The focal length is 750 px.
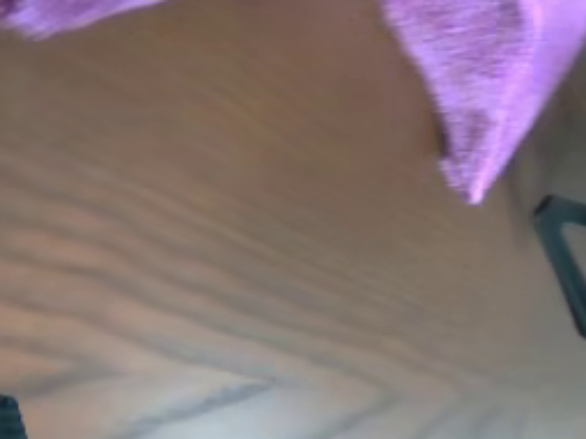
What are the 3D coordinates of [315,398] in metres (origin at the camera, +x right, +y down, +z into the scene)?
(0.010, 0.073, 0.314)

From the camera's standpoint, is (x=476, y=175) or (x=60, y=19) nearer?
(x=60, y=19)

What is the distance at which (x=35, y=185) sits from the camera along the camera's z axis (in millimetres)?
179

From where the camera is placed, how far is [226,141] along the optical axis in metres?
0.220

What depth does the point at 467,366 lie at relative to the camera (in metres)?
0.432

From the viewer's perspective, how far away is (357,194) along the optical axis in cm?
28.0

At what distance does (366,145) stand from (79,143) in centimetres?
11.9

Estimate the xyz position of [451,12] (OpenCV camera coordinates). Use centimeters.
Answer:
(5.1, -6.6, 23.0)

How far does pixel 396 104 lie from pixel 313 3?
66 mm

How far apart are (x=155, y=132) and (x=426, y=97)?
0.131 metres

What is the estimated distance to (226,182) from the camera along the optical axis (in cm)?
22.6

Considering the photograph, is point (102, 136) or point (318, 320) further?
point (318, 320)

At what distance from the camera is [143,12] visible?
0.182m

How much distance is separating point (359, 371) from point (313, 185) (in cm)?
11.2

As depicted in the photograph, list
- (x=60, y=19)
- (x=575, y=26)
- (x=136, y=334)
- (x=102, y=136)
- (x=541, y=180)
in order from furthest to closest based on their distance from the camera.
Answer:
(x=541, y=180)
(x=575, y=26)
(x=136, y=334)
(x=102, y=136)
(x=60, y=19)

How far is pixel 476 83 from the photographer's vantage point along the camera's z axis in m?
0.242

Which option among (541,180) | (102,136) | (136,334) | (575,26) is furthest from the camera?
(541,180)

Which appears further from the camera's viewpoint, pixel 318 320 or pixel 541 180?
pixel 541 180

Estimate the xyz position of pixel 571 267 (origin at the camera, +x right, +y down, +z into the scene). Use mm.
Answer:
(129, 22, 339)

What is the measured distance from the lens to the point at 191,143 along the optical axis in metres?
0.210

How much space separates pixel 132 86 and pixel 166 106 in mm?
13

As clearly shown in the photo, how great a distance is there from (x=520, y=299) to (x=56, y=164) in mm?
348

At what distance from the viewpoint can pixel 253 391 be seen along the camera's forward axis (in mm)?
279
